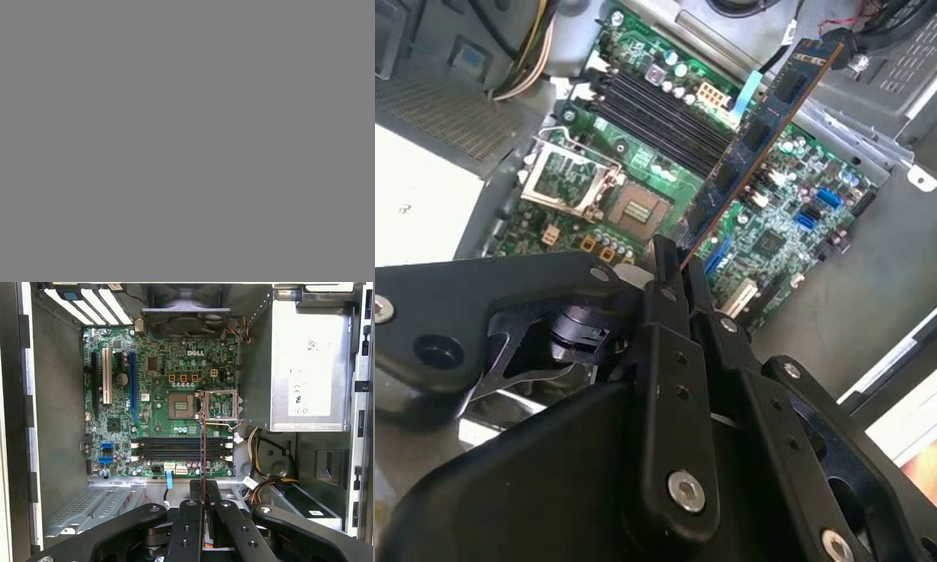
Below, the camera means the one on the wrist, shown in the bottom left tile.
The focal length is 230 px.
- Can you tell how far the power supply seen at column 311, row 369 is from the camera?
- Roughly 0.229 m from the viewpoint.
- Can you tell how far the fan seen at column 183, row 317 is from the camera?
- Roughly 0.249 m from the viewpoint.
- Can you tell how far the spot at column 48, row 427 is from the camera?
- Roughly 0.285 m from the viewpoint.
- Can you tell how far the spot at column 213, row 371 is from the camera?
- Roughly 0.361 m from the viewpoint.
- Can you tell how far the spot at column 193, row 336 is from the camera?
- Roughly 0.316 m from the viewpoint.
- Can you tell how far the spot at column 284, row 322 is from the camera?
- Roughly 0.225 m from the viewpoint.
